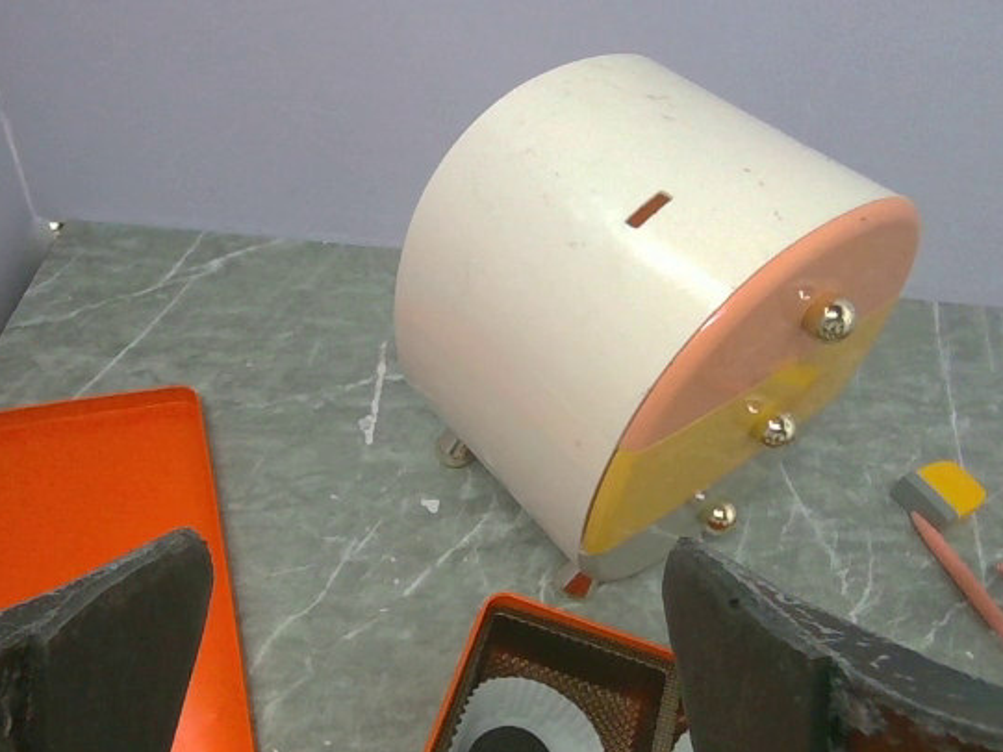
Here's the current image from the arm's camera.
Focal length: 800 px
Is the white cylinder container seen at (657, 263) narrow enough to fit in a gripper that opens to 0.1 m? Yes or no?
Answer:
No
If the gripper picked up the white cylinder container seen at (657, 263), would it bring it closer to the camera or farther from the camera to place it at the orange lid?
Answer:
farther
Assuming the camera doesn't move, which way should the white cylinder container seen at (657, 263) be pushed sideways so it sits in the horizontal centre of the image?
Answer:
left
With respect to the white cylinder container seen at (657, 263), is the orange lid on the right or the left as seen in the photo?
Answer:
left
